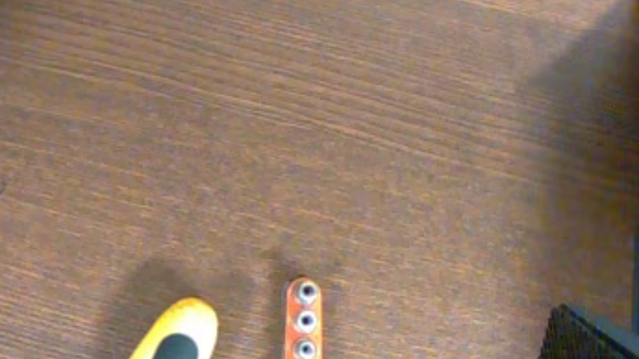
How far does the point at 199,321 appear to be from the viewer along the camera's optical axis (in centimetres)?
25.7

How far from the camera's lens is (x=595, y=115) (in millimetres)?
355

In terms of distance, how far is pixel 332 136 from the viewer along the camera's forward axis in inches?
12.70

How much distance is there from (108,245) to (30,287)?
4.0cm

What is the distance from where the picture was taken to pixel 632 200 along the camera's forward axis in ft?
1.125

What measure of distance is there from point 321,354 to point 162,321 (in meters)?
0.073

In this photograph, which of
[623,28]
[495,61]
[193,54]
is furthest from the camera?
[623,28]

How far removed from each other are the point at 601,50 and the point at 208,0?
0.770 ft

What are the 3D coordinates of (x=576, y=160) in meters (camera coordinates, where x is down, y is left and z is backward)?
(-0.012, -0.140, -0.344)

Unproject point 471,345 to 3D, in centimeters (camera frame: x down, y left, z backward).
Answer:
(7.9, -7.2, -30.4)

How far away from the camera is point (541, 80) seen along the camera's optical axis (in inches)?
13.98

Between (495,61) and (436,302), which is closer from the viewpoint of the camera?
(436,302)

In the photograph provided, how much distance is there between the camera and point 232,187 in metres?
0.305

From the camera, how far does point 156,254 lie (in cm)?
28.9

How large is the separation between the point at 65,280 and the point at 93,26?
0.450ft

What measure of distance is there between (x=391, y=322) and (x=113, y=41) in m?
0.206

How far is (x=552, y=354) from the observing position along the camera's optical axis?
100 mm

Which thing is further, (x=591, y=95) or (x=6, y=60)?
(x=591, y=95)

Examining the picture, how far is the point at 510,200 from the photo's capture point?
0.330m

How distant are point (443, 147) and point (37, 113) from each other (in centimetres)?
21.5

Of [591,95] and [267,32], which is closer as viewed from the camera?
[267,32]

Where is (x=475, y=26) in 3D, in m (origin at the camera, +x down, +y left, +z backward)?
(-0.091, -0.091, -0.358)

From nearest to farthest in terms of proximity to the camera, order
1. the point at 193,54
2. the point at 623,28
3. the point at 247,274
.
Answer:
the point at 247,274, the point at 193,54, the point at 623,28
